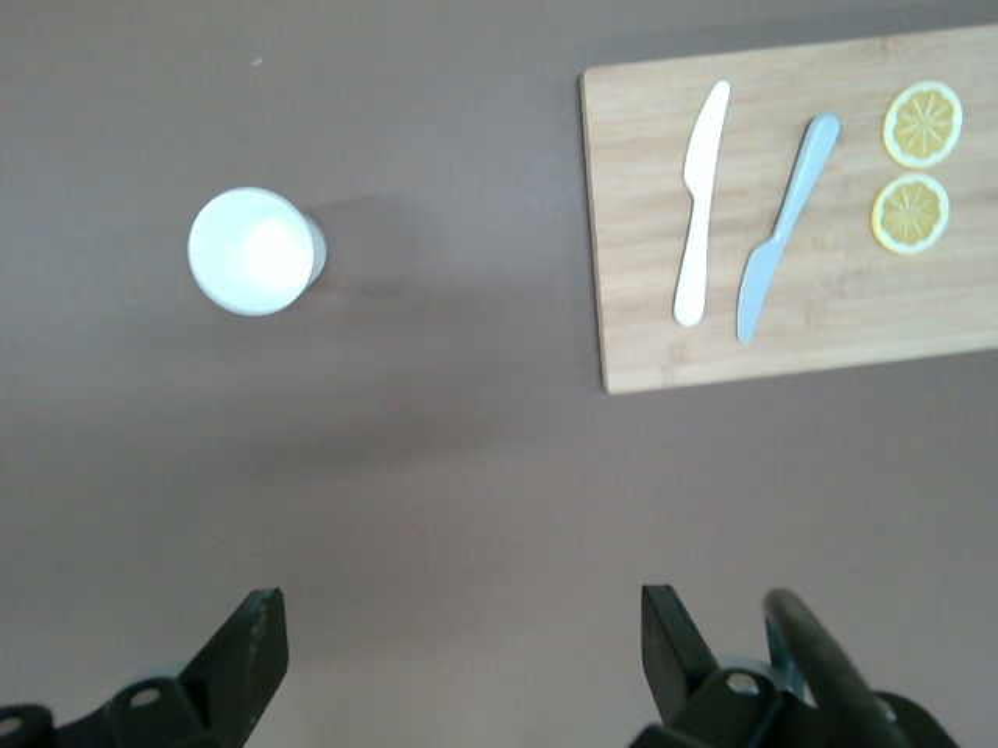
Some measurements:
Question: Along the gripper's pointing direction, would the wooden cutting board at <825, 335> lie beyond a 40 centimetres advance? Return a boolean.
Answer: false

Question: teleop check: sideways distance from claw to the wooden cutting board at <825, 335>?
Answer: right by 26.9 centimetres

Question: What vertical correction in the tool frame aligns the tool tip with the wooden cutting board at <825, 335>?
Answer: up by 5.5 centimetres

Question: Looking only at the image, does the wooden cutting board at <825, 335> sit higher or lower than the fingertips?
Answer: higher

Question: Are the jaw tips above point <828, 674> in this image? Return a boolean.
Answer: true

